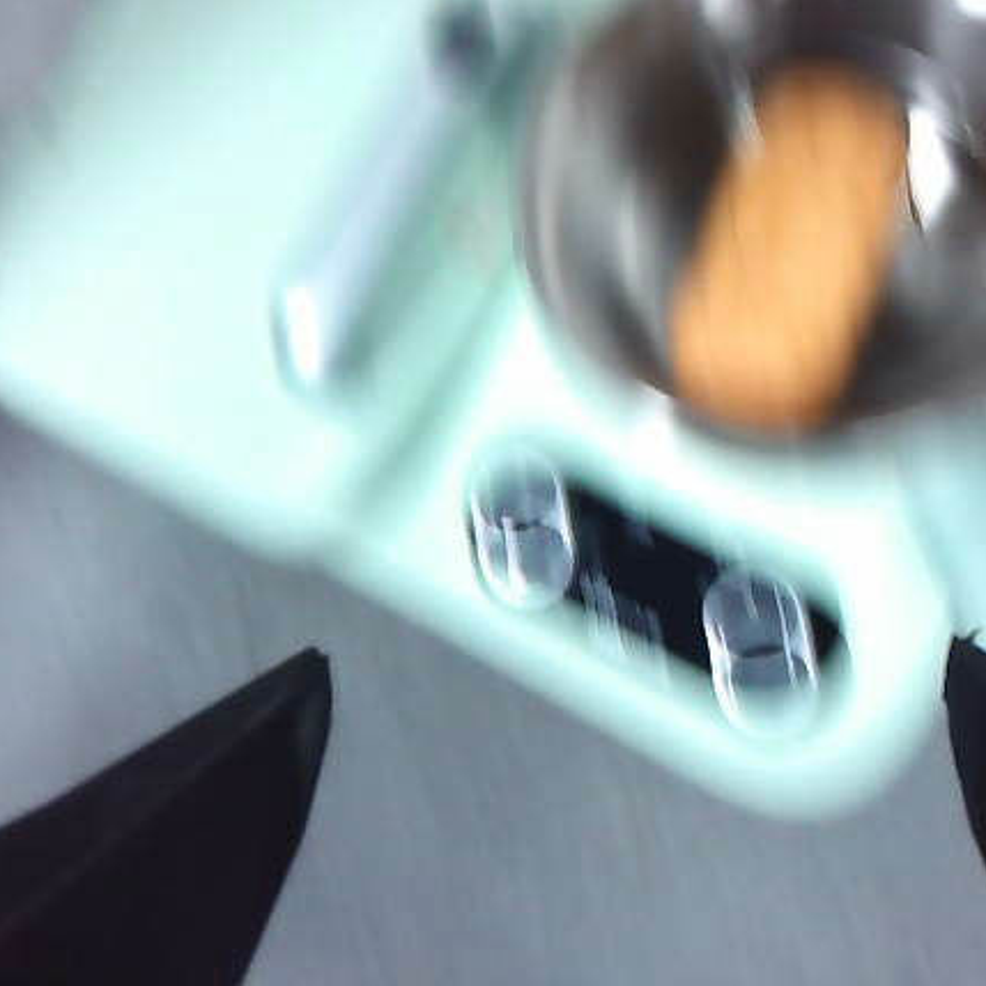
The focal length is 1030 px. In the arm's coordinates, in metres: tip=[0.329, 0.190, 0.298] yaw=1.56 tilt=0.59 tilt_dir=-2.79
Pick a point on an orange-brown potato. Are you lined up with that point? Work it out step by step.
Orange-brown potato: at (784, 253)
Where the gripper would land: (787, 644)
Gap right in the image ≈ 0.007 m
Gap up in the image ≈ 0.095 m
Image right, in the arm's axes = (cos(yaw), sin(yaw)) = (cos(1.56), sin(1.56)) = (0.011, 1.000)
Image up, in the arm's axes = (-sin(yaw), cos(yaw)) = (-1.000, 0.011)
Move = gap right × image right + gap up × image up = 0.007 × (0.011, 1.000) + 0.095 × (-1.000, 0.011) = (-0.095, 0.008) m
Target = tip + move = (0.329, 0.190) + (-0.095, 0.008) = (0.234, 0.198) m
Length of the move = √((-0.095)² + 0.008²) = 0.095 m
Lined up (within 0.02 m)? 0.095 ≥ 0.02, so no
